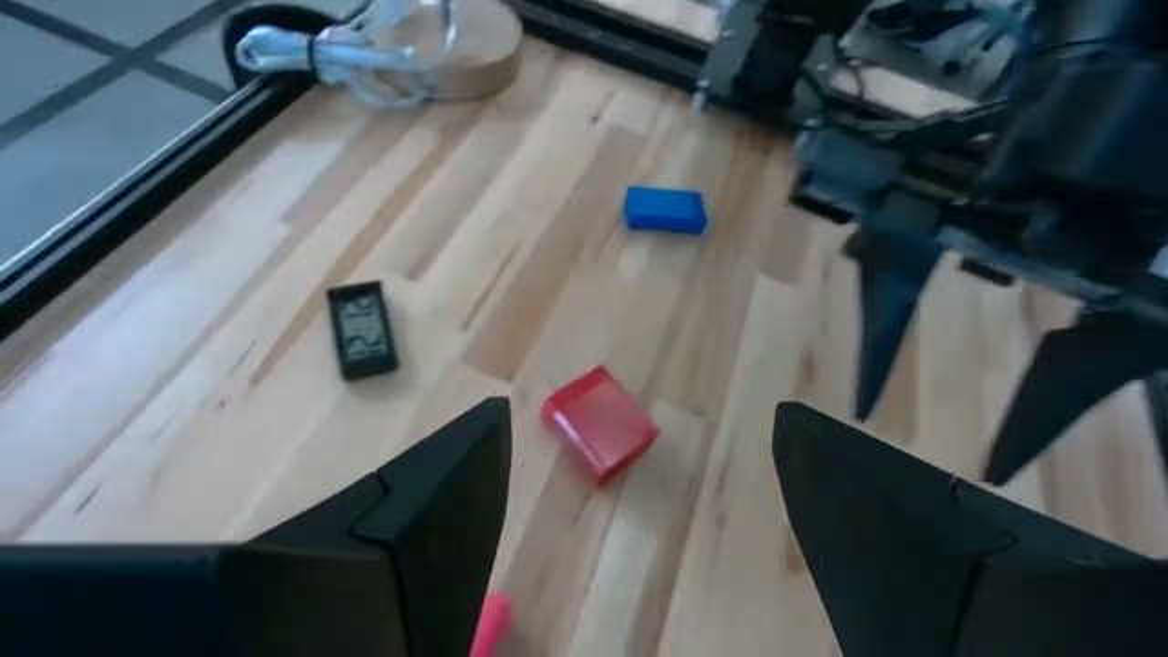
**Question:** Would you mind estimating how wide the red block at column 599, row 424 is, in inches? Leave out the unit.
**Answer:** 2.3

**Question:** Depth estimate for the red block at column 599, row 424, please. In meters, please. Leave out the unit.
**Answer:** 0.343

